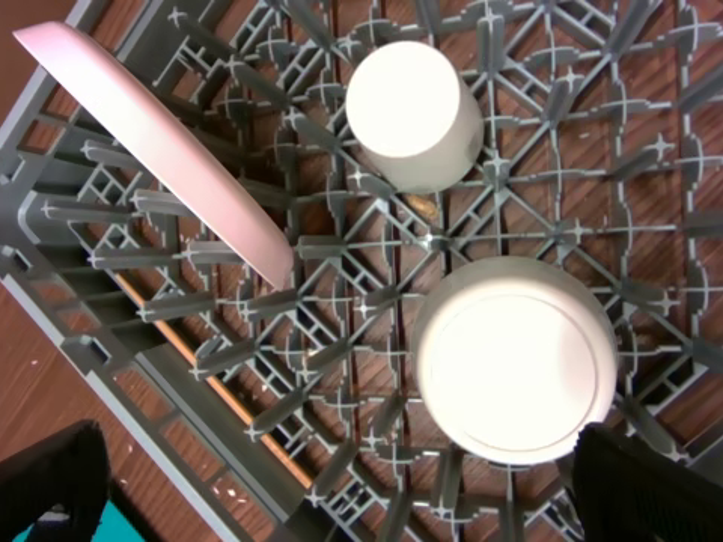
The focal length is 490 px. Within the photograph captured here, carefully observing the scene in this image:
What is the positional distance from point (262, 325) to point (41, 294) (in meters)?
0.16

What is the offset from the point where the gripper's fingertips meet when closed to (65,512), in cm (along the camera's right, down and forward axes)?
(-4.5, 0.7, -1.5)

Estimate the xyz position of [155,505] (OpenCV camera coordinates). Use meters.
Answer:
(-0.182, 0.207, 0.422)

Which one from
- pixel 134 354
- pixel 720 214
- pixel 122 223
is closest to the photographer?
pixel 720 214

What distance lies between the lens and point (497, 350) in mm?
254

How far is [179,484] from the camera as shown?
0.30 metres

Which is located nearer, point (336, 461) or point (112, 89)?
point (112, 89)

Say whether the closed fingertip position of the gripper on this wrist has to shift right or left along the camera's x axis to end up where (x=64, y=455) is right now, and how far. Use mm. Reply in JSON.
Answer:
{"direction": "left", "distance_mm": 45}

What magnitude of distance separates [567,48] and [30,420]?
547 mm

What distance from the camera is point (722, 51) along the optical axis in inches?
11.70

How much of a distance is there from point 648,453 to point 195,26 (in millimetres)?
336

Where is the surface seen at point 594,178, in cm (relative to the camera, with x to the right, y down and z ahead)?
(15.2, -6.0, 32.4)

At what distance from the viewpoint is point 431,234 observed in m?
0.34

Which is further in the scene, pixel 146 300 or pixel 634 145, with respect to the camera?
pixel 146 300

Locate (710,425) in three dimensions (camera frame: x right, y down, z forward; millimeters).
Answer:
(218, 96, 313)

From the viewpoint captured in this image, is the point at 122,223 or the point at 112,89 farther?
the point at 122,223

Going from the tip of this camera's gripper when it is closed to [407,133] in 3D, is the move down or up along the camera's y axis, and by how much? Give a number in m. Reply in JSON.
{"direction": "up", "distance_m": 0.102}

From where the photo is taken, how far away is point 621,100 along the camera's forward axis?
0.29 meters

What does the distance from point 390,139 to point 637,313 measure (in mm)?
197

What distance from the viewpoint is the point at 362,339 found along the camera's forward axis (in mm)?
360

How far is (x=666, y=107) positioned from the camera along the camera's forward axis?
0.31 meters

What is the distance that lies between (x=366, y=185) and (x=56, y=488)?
0.26m

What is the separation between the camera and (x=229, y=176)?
20.6 cm

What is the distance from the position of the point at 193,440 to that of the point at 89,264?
183 millimetres

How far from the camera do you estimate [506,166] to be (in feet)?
1.05

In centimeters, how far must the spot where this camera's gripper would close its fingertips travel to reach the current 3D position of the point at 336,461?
25.8

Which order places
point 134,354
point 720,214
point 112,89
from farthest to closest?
1. point 134,354
2. point 720,214
3. point 112,89
